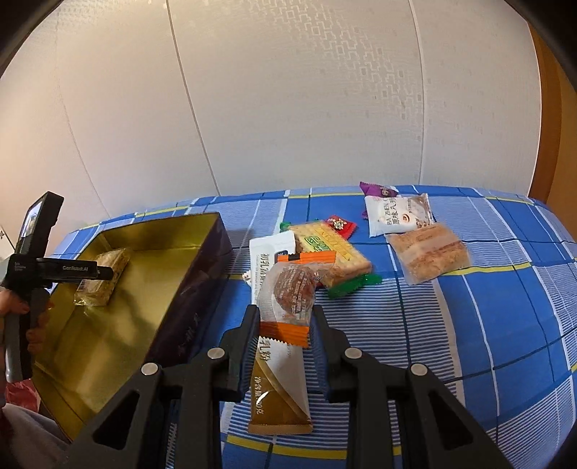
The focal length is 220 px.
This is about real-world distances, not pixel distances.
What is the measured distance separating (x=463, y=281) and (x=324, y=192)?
237 mm

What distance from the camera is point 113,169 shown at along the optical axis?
0.39 meters

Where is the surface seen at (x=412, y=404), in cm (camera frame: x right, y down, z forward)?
(4.2, 4.9, 4.9)

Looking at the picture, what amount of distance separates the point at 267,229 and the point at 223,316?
0.13 metres

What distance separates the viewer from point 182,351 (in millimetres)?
156

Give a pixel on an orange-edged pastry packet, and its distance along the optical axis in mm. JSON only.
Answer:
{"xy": [290, 292], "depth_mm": 112}

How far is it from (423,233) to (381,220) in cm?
5.3

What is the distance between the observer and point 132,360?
17.0 centimetres

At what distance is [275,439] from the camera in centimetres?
10.9

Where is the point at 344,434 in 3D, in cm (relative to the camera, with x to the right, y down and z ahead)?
(4.0, 12.0, 10.4)

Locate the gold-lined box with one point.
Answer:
(202, 231)

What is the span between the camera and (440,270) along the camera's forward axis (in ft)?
0.56

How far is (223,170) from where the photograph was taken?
0.39m

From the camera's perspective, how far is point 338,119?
300mm

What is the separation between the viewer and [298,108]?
297 millimetres

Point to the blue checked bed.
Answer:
(487, 307)

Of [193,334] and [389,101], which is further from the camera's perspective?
[389,101]

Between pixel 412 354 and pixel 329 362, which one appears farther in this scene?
pixel 412 354

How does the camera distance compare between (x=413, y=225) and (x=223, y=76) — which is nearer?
(x=413, y=225)

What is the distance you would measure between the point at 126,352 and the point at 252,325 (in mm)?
192
